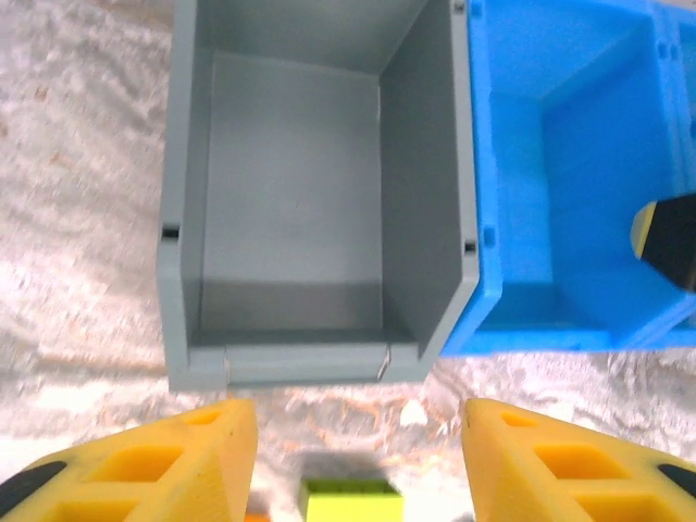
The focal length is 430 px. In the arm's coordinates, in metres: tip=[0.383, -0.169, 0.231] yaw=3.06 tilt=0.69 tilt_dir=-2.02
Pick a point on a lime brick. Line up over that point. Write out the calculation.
Lime brick: pixel (349, 502)
Where the gripper would land: (280, 375)
Error right in the picture ≈ 0.049 m
Error up in the picture ≈ -0.079 m
Picture right, in the arm's axes = (cos(yaw), sin(yaw)) = (cos(3.06), sin(3.06)) = (-0.997, 0.082)
Picture up, in the arm's axes = (-sin(yaw), cos(yaw)) = (-0.082, -0.997)
Move = error right · picture right + error up · picture up = 0.049 · (-0.997, 0.082) + (-0.079) · (-0.082, -0.997) = (-0.042, 0.083) m
New position = tip + move = (0.383, -0.169) + (-0.042, 0.083) = (0.341, -0.086) m
Length of the move = √((-0.042)² + 0.083²) = 0.093 m
Already lined up (within 0.02 m)? 0.093 ≥ 0.02, so no
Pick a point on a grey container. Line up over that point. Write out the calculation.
Grey container: pixel (315, 364)
Where the gripper would land: (280, 375)
Error right in the picture ≈ 0.020 m
Error up in the picture ≈ 0.007 m
Picture right, in the arm's axes = (cos(yaw), sin(yaw)) = (cos(3.06), sin(3.06)) = (-0.997, 0.082)
Picture up, in the arm's axes = (-sin(yaw), cos(yaw)) = (-0.082, -0.997)
Move = error right · picture right + error up · picture up = 0.020 · (-0.997, 0.082) + 0.007 · (-0.082, -0.997) = (-0.021, -0.005) m
New position = tip + move = (0.383, -0.169) + (-0.021, -0.005) = (0.362, -0.174) m
Length of the move = √((-0.021)² + (-0.005)²) = 0.022 m
Already lined up (within 0.02 m)? 0.022 ≥ 0.02, so no
